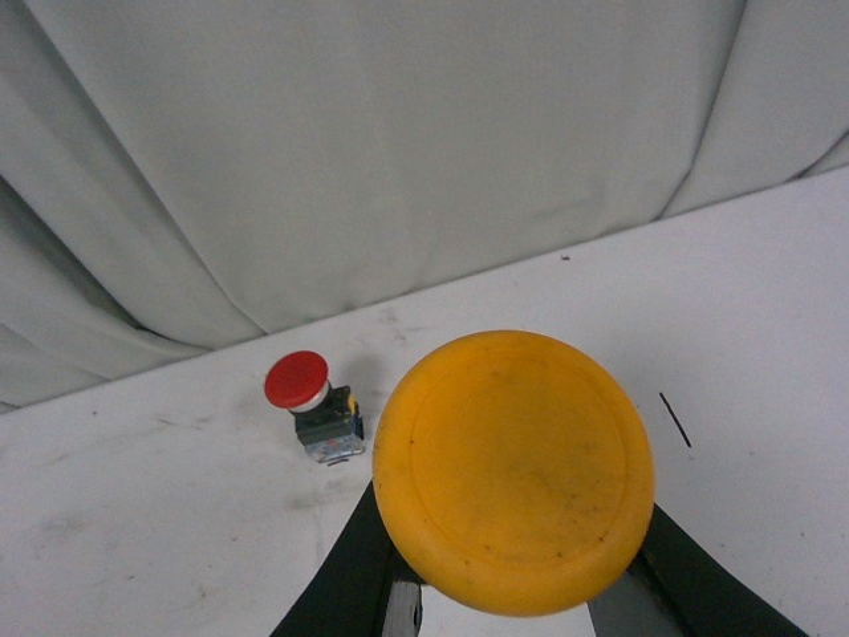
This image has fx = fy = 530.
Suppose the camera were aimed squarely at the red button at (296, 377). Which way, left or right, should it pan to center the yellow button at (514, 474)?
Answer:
right
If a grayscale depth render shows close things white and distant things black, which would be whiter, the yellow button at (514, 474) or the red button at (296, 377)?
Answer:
the yellow button
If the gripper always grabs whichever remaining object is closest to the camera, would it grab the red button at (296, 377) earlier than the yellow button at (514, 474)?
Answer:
no
